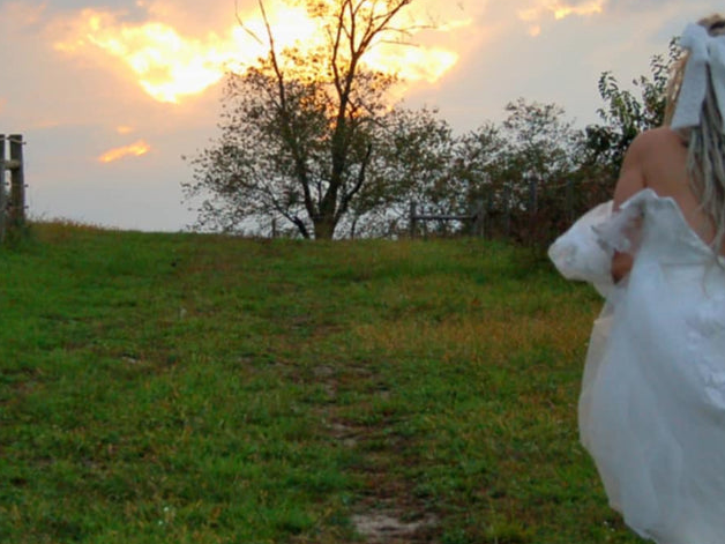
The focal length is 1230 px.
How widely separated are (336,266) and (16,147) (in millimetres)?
5989

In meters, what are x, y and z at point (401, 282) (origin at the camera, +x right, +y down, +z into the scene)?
(0.51, 0.13, 16.74)

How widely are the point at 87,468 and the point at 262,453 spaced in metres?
1.06

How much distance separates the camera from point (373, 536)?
6035mm

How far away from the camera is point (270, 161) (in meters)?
38.9

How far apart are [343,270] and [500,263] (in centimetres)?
238

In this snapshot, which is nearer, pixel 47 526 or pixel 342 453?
pixel 47 526

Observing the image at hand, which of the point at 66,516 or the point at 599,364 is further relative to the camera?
the point at 66,516

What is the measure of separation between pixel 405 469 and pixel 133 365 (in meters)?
3.62

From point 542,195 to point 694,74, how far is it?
689 inches

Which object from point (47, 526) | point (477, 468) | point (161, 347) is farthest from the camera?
point (161, 347)

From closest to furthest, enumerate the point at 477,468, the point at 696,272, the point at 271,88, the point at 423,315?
1. the point at 696,272
2. the point at 477,468
3. the point at 423,315
4. the point at 271,88

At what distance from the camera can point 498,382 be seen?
30.9 ft

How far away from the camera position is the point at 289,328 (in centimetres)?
1262

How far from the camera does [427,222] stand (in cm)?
3468

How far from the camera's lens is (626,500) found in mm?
4068

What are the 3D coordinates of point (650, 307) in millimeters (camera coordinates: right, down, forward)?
(893, 106, 3947)

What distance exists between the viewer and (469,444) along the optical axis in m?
7.61

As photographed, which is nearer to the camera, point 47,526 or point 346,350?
point 47,526

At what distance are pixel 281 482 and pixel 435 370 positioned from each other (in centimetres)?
349

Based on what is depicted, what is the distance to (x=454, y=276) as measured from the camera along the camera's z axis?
17.1 m

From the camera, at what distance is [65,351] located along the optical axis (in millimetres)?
10653

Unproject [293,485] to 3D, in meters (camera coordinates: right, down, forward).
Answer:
(-0.38, 1.16, 6.79)
